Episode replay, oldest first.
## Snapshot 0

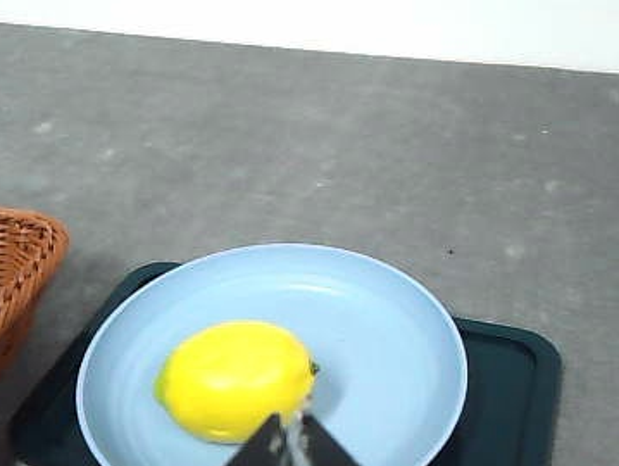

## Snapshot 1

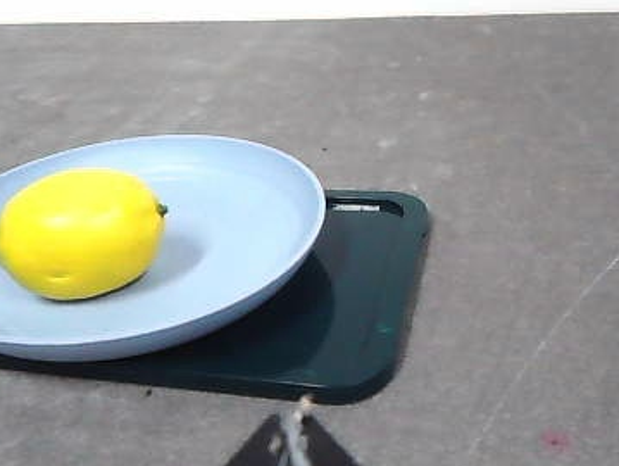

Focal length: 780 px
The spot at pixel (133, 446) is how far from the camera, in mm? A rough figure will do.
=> 292 mm
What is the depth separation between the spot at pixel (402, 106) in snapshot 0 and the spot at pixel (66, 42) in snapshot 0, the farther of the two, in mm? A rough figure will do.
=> 149 mm
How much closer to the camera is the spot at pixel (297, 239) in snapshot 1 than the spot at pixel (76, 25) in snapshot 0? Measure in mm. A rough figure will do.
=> 492 mm
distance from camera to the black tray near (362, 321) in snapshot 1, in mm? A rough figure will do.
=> 341 mm
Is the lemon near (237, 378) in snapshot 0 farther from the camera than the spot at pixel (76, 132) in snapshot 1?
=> Nope
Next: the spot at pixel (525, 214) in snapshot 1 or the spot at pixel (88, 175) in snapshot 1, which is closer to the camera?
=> The spot at pixel (88, 175) in snapshot 1
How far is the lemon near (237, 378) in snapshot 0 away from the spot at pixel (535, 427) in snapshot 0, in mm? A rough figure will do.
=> 154 mm
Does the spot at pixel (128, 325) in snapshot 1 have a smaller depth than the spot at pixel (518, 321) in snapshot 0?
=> Yep
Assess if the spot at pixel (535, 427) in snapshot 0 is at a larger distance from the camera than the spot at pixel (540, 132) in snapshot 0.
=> Nope
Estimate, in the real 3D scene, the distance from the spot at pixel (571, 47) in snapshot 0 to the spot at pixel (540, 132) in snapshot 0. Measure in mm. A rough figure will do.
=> 127 mm
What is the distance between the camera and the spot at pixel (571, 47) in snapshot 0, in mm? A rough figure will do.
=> 720 mm
